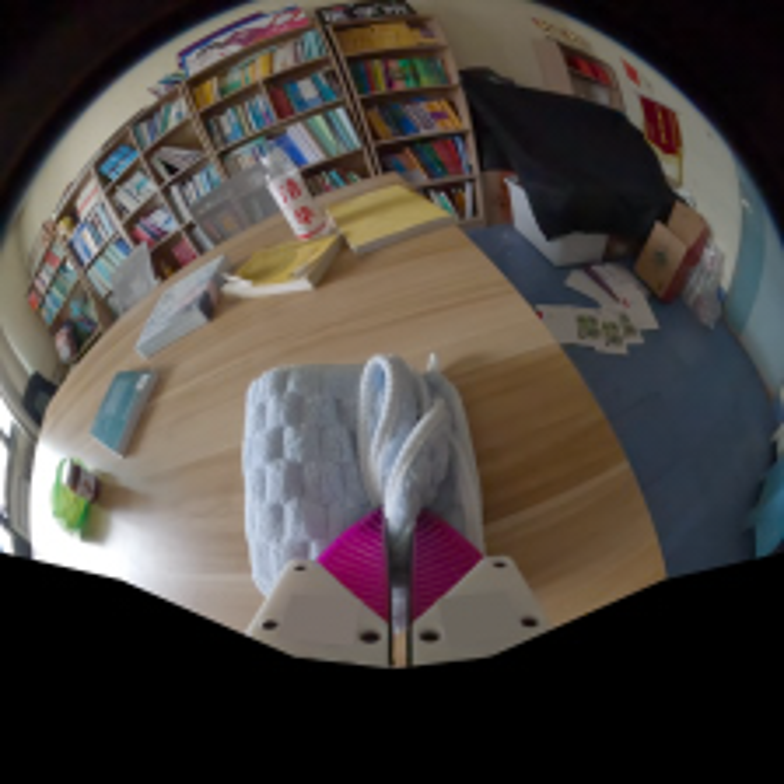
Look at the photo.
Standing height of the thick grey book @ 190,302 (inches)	2
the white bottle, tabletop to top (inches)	8
